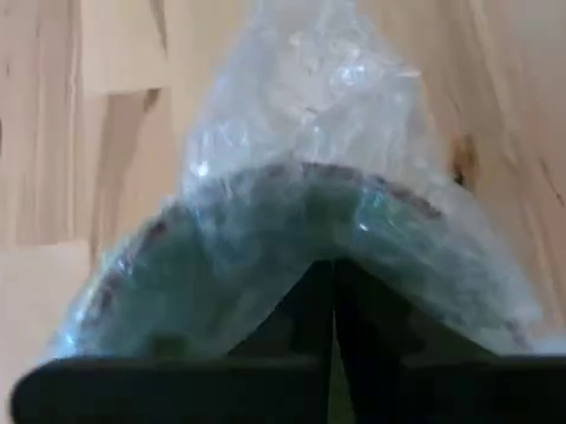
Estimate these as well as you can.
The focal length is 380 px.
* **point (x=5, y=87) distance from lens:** 8 inches
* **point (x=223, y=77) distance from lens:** 8 inches
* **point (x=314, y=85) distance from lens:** 8 inches
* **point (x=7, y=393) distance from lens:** 7 inches
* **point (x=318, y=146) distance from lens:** 7 inches
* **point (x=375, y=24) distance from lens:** 8 inches
